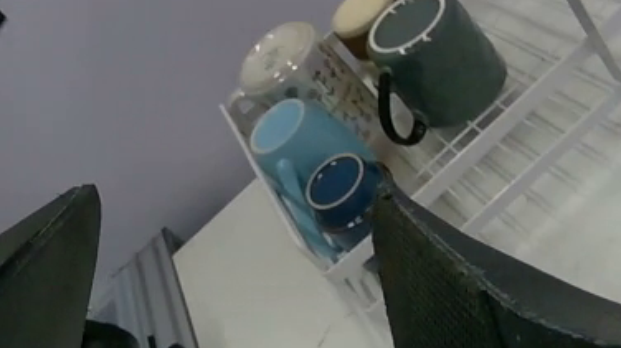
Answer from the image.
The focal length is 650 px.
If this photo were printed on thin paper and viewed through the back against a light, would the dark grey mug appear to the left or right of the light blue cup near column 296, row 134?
left
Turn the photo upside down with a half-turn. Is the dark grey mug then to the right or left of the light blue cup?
left
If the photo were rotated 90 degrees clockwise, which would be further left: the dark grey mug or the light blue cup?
the light blue cup
